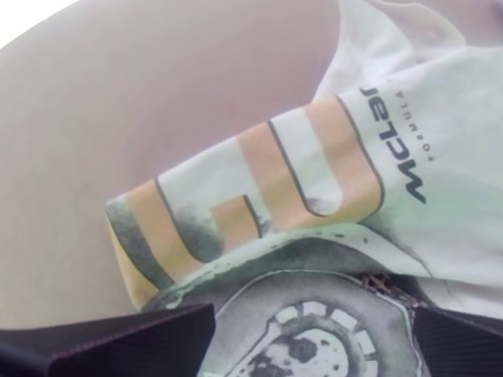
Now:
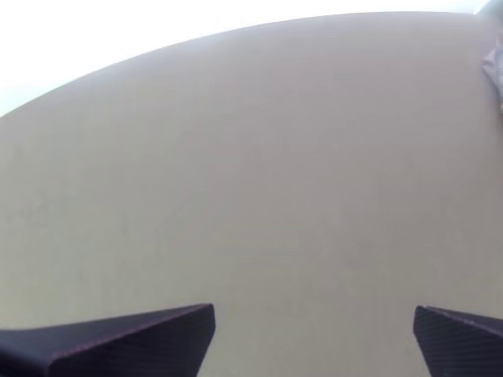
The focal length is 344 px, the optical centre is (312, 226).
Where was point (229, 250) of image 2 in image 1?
out of view
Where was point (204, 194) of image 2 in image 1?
[33, 320]
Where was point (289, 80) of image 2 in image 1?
[153, 64]
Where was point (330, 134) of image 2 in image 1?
hidden
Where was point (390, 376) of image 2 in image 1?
out of view
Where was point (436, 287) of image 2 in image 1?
out of view
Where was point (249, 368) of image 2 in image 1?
out of view
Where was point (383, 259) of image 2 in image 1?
out of view
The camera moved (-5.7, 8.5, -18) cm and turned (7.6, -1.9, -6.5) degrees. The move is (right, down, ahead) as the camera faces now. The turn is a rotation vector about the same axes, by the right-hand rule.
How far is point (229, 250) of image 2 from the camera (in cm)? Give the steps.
In image 1: out of view, so can't triangulate
Depth ≈ 31.5 cm
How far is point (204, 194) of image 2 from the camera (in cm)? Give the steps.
In image 1: (33, 320)
Lens distortion: too large to triangulate
Depth ≈ 32.1 cm
